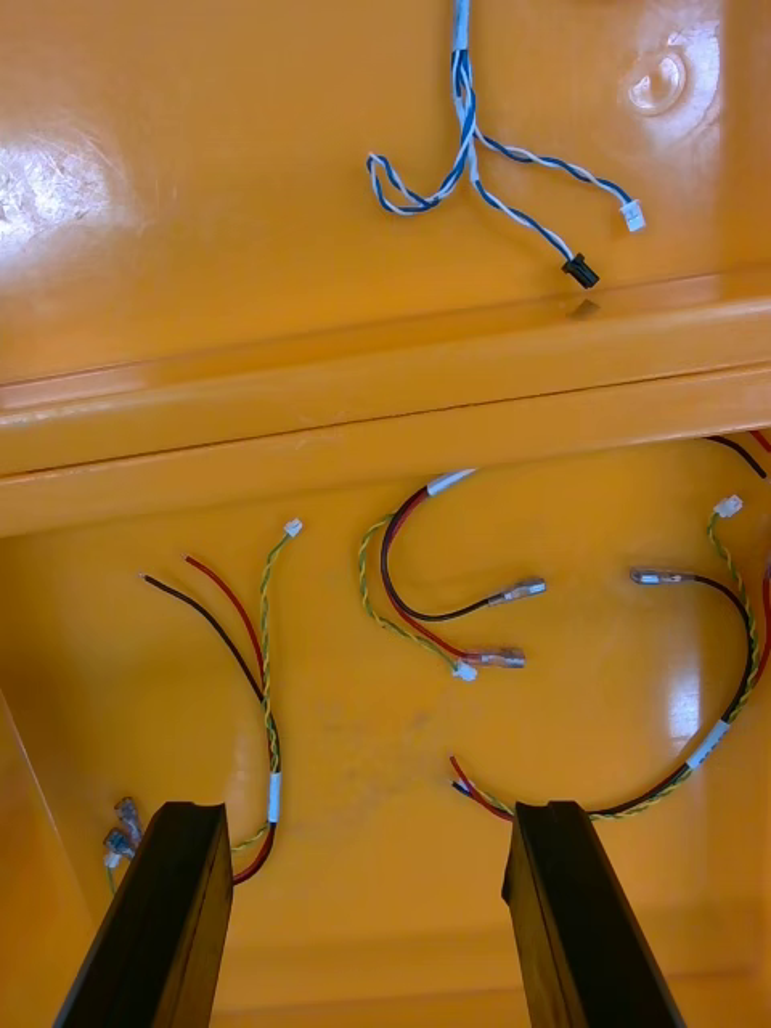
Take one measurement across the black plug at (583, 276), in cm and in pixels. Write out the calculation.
Actual size ≈ 1.0 cm
Endpoints: (571, 260), (591, 287)
Size in the image = √((591 - 571)² + (287 - 260)²) = 34 px
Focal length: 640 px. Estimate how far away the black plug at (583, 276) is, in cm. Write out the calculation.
Depth = focal length × actual size / size in the image = 640 × 1.0 / 34 = 18.8 cm
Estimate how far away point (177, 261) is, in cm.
19.9
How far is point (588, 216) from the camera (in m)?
0.193
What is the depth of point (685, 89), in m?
0.181
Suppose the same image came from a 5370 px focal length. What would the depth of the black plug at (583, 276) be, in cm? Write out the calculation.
Depth = focal length × actual size / size in the image = 5370 × 1.0 / 34 = 157.9 cm
